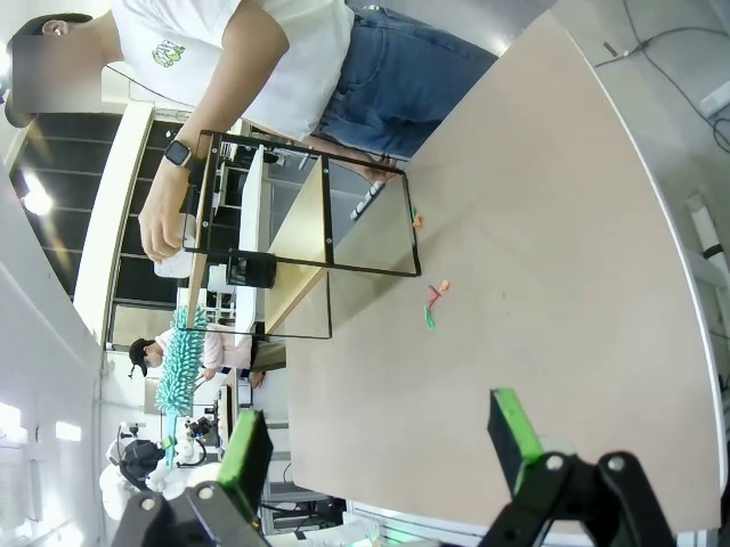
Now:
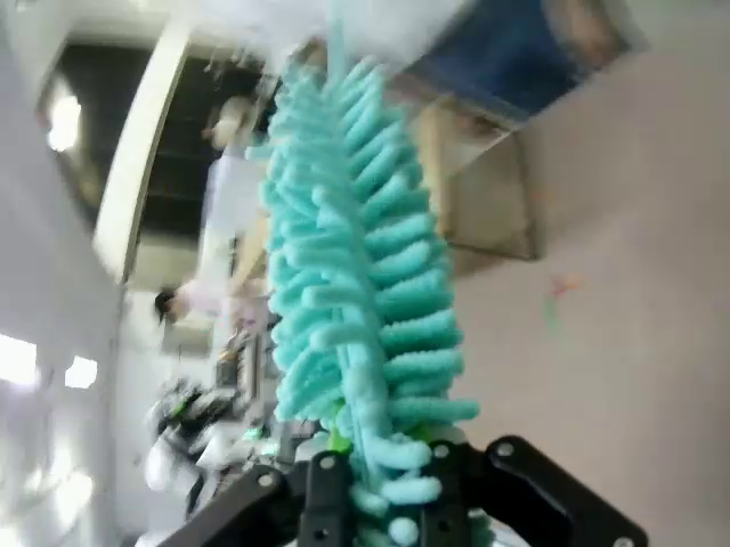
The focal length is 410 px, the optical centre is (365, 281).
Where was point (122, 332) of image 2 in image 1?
[104, 391]
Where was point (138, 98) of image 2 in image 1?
[109, 161]
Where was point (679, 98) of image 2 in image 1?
[515, 117]
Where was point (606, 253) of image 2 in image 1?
[466, 259]
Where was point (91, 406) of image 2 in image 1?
[78, 462]
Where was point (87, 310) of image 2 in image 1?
[68, 369]
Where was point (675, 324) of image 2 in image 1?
[520, 306]
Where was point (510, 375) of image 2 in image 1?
[409, 375]
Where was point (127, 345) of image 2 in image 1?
[109, 405]
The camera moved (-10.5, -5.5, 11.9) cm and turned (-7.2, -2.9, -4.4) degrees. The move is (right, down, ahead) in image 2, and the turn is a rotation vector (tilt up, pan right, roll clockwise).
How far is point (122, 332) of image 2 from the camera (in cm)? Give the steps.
Same point in image 1: (104, 391)
Lens distortion: too large to triangulate
Depth ≈ 526.2 cm
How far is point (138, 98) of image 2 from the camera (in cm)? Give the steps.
Same point in image 1: (109, 161)
Lens distortion: too large to triangulate
Depth ≈ 521.7 cm
